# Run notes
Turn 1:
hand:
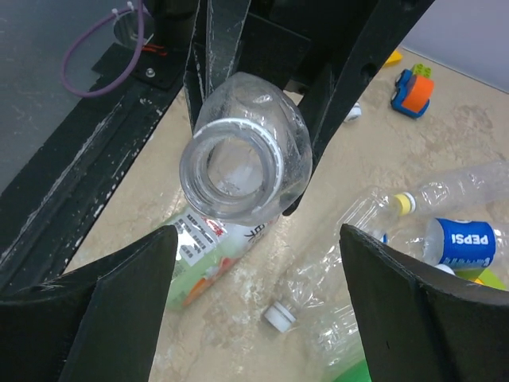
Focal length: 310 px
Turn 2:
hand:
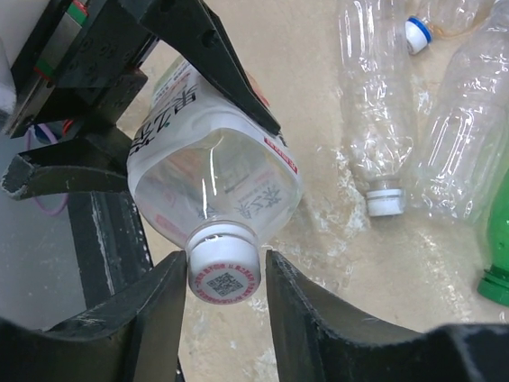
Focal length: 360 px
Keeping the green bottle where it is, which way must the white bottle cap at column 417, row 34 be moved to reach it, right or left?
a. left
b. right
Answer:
b.
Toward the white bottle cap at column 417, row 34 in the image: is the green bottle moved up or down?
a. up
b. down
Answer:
a.
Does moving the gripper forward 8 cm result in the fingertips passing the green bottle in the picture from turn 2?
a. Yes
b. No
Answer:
a.
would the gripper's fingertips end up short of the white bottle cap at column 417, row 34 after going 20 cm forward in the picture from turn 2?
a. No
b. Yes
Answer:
b.
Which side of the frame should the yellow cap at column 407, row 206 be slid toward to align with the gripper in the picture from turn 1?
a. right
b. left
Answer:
b.
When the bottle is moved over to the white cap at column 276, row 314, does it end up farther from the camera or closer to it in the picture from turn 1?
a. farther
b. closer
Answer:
a.
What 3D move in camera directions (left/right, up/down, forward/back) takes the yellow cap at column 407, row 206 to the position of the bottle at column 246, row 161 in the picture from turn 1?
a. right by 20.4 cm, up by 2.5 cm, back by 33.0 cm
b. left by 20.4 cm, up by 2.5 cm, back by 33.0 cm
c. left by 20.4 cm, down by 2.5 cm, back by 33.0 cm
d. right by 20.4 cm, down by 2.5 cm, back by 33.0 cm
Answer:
b.
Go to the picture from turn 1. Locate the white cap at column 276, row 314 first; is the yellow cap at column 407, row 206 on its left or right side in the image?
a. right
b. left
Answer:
a.
